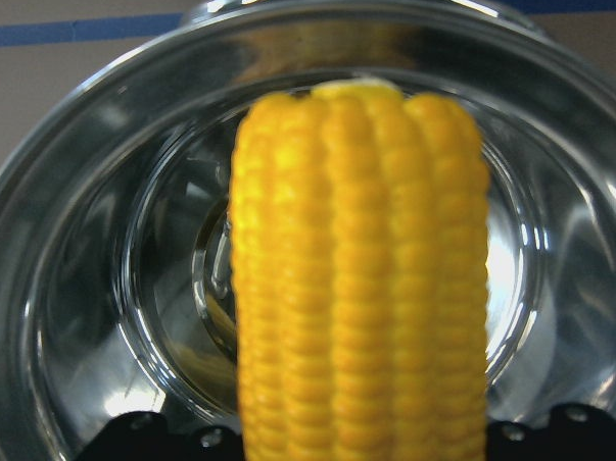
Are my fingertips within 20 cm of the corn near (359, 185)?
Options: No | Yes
Yes
